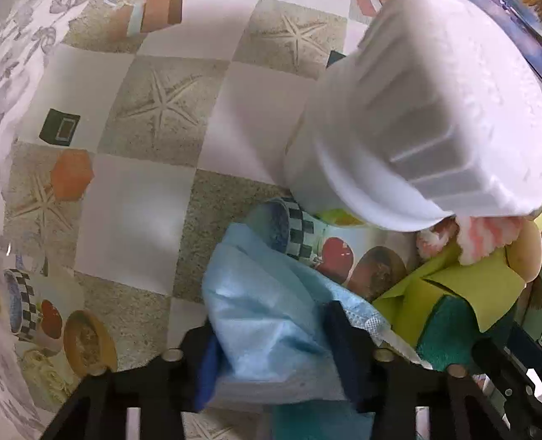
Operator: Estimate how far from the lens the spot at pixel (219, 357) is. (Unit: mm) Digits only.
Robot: 92
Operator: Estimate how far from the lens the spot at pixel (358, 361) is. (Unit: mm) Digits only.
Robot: 73
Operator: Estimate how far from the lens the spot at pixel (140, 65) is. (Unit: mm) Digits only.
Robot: 121
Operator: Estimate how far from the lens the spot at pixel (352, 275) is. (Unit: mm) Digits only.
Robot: 130
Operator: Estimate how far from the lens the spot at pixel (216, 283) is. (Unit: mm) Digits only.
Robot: 101
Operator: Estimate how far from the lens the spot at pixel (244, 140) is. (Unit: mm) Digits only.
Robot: 126
